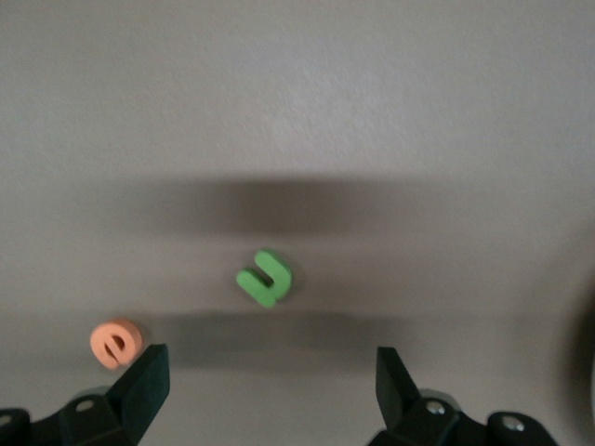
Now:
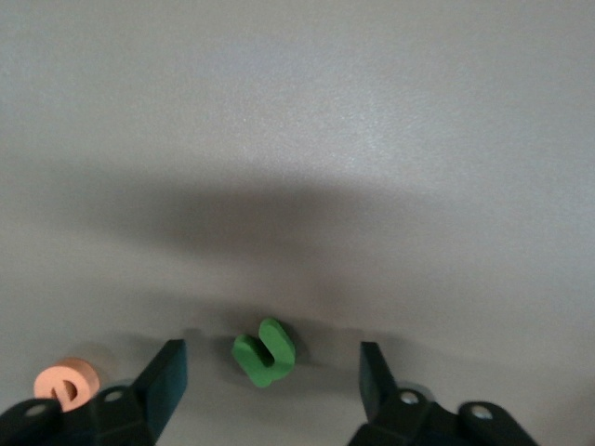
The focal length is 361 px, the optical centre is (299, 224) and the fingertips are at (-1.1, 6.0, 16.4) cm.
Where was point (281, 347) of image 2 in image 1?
[277, 268]
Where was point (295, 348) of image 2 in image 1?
[290, 269]
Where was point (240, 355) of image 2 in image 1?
[244, 283]
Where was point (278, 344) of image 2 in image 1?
[274, 266]
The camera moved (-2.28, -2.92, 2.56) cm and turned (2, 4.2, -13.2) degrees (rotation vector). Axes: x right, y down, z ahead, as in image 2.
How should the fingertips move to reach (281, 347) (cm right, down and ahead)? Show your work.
Match in image 1: (277, 268)
Lens distortion: small
With the camera's turn undone = (277, 268) rotated by (-2, -4.2, 13.2) degrees = (239, 272)
Disparity in y = 272 - 347 = -75 px
Pixels from centre = 272 - 224 = 48 px
Depth = (focal length * move down - pixels from centre * move ahead) / disparity = (361 * (-2.92) - 48 * 2.56) / (-75) = (-1054.12 - 122.88) / (-75) = -1177 / (-75) = 15.7 cm
Right of the camera = (x - centre x) * depth / focal length = (281 - 299) * 15.7 / 361 = -0.8 cm
Down from the camera = (y - centre y) * depth / focal length = (347 - 224) * 15.7 / 361 = 5.3 cm
From the fingertips = (right, down, depth) - fingertips = (-0.8, 5.3, 15.7) - (-1.1, 6.0, 16.4) = (0.3, -0.7, -0.7) cm
Between the fingers? yes
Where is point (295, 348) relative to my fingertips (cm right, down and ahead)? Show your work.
Match in image 1: (290, 269)
Lens distortion: small
With the camera's turn undone = (290, 269) rotated by (-2, -4.2, 13.2) degrees = (252, 276)
Disparity in y = 276 - 348 = -72 px
Pixels from centre = 276 - 224 = 52 px
Depth = (focal length * move down - pixels from centre * move ahead) / disparity = (361 * (-2.92) - 52 * 2.56) / (-72) = (-1054.12 - 133.12) / (-72) = -1187.24 / (-72) = 16.5 cm
Right of the camera = (x - centre x) * depth / focal length = (295 - 299) * 16.5 / 361 = -0.2 cm
Down from the camera = (y - centre y) * depth / focal length = (348 - 224) * 16.5 / 361 = 5.7 cm
From the fingertips = (right, down, depth) - fingertips = (-0.2, 5.7, 16.5) - (-1.1, 6.0, 16.4) = (0.9, -0.3, 0.1) cm
Between the fingers? yes
